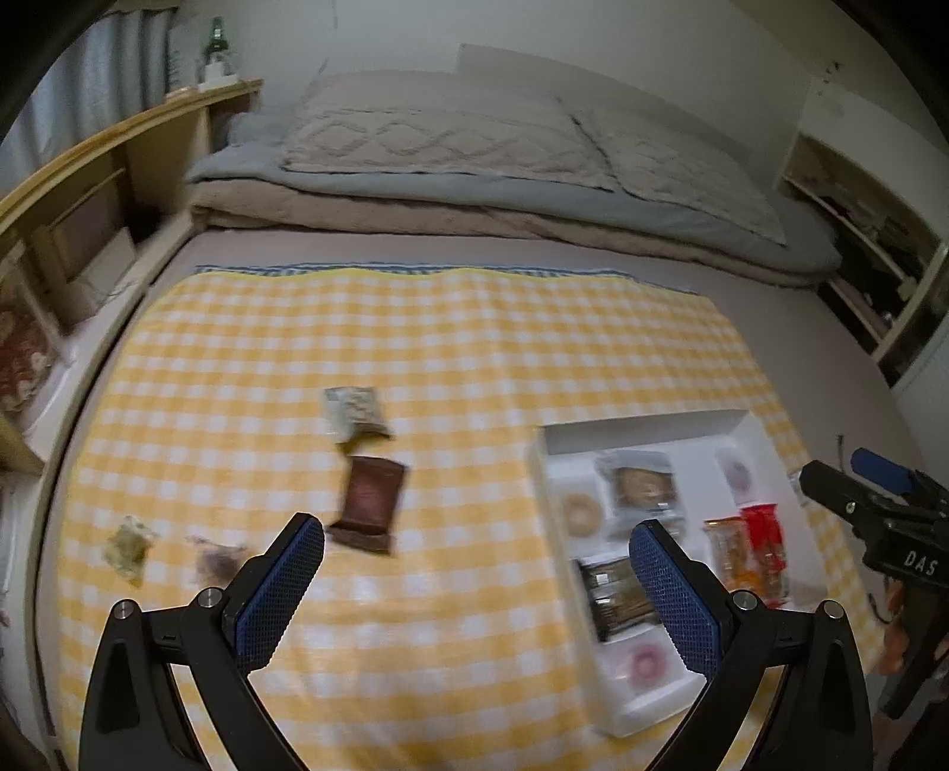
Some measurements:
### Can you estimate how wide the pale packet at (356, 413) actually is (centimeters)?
6.0 cm

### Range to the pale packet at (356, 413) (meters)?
The depth is 0.368 m.

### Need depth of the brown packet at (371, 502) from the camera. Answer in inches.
Approximately 12.9 in.

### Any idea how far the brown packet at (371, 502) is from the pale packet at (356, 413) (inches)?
Around 3.7 in.

